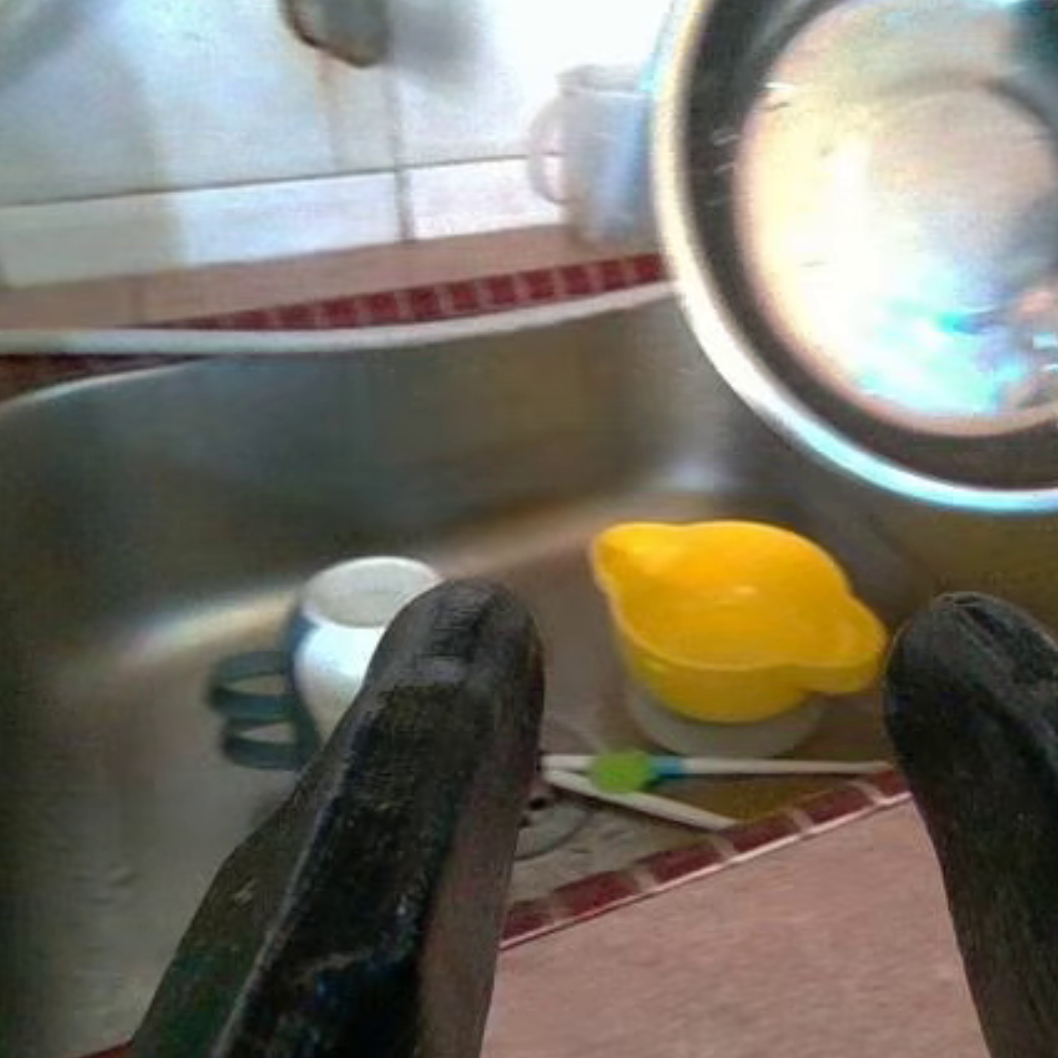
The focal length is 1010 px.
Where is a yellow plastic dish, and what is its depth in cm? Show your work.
Pixel: (737, 620)
Endpoints: (614, 625), (873, 618)
Span in the image = sqrt((873 - 614)^2 + (625 - 618)^2) = 259 px
True span ≈ 11.3 cm
Distance = focal length * true span / span in the image = 1010 * 11.3 / 259 = 44.1 cm
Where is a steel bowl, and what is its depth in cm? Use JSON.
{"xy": [1001, 240], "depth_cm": 23.2}
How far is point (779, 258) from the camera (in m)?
0.229
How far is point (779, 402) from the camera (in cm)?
20.1
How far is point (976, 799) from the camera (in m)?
0.085
